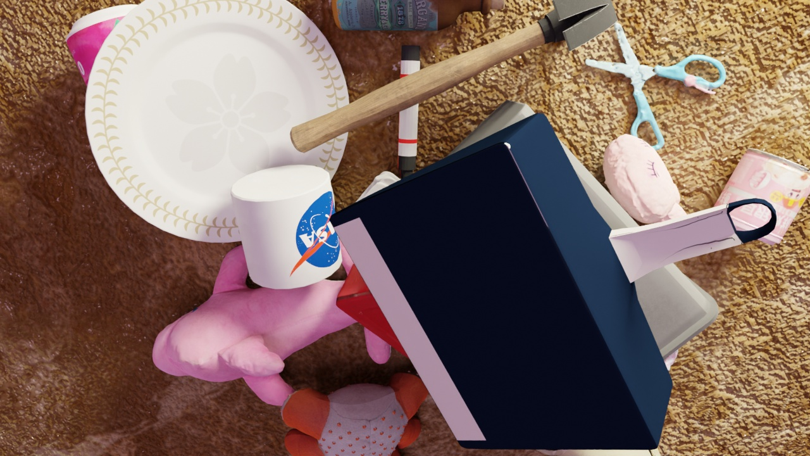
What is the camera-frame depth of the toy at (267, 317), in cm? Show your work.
Edges: (153, 362), (343, 281)
Real size across the line of sight ~ 21.5 cm
Size in the image = sqrt((343 - 153)**2 + (362 - 281)**2) = 207 px
Focal length ~ 580 px
Distance = focal length * real size / size in the image = 580 * 21.5 / 207 = 60.2 cm
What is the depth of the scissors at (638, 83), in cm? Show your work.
Edges: (585, 63), (664, 140)
Real size across the line of sight ~ 11.0 cm
Size in the image = sqrt((664 - 585)**2 + (140 - 63)**2) = 110 px
Distance = focal length * real size / size in the image = 580 * 11.0 / 110 = 58.0 cm
